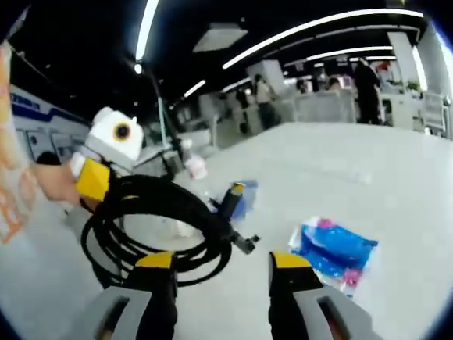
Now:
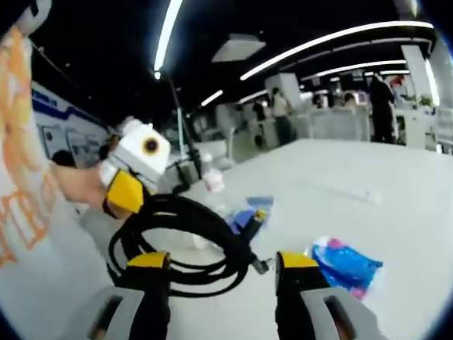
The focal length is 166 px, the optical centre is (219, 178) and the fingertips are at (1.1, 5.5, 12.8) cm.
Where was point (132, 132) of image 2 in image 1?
[102, 120]
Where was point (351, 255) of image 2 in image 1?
[344, 234]
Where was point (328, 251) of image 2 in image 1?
[318, 231]
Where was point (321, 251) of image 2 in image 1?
[311, 231]
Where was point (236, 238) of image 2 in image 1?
[214, 217]
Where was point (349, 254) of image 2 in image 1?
[341, 233]
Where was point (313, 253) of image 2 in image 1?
[302, 234]
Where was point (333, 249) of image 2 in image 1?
[323, 229]
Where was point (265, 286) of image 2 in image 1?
[253, 269]
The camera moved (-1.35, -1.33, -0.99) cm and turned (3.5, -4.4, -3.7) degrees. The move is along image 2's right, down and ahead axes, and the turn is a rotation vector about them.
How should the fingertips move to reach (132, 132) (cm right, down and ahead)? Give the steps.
In image 1: (102, 120)
Lens distortion: too large to triangulate
Depth by eye ≈ 20.5 cm
Right of the camera ≈ -12.3 cm
Down from the camera ≈ -6.4 cm
From the fingertips = (right, down, depth) - fingertips = (-12.3, -6.4, 20.5) - (1.1, 5.5, 12.8) = (-13.4, -11.9, 7.7) cm
Between the fingers? no
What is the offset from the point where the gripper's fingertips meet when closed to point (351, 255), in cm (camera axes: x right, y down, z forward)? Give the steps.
In image 1: (344, 234)
Lens distortion: too large to triangulate
Depth by eye ≈ 19.2 cm
Right of the camera ≈ 22.7 cm
Down from the camera ≈ 13.2 cm
From the fingertips = (right, down, depth) - fingertips = (22.7, 13.2, 19.2) - (1.1, 5.5, 12.8) = (21.6, 7.7, 6.4) cm
Between the fingers? no
